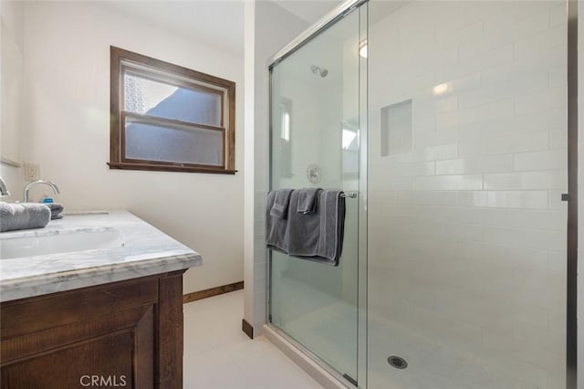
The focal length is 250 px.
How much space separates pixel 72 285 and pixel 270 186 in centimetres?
133

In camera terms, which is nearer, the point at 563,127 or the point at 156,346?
the point at 156,346

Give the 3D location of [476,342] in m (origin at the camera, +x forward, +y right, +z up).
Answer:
(1.45, 1.07, -0.86)

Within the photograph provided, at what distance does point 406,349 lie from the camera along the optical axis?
1541 mm

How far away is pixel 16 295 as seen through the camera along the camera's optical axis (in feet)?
1.38

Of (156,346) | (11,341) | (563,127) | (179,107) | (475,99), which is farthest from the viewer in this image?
(179,107)

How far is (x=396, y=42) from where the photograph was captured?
1858 mm

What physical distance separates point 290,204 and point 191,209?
1109 mm

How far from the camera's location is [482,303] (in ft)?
4.71

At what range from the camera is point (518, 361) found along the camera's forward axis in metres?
1.30

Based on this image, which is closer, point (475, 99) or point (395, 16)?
point (475, 99)

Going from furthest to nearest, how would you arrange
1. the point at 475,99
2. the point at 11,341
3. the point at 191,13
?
the point at 191,13 → the point at 475,99 → the point at 11,341

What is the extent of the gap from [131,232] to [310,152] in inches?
41.8

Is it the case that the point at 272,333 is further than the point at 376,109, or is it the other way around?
the point at 376,109

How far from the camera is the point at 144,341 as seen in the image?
574mm

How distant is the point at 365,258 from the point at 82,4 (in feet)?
8.14

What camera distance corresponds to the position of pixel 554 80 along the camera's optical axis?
1.21 metres

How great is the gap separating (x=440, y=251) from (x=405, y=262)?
0.25 meters

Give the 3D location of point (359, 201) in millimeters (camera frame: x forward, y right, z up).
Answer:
(1319, 353, -36)

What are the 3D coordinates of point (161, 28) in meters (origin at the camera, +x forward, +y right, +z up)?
(2.01, -1.05, 1.33)

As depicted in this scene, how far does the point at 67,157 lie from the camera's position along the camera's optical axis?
5.53ft

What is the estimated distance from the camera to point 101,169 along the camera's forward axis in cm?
180

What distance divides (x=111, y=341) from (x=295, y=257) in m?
1.02
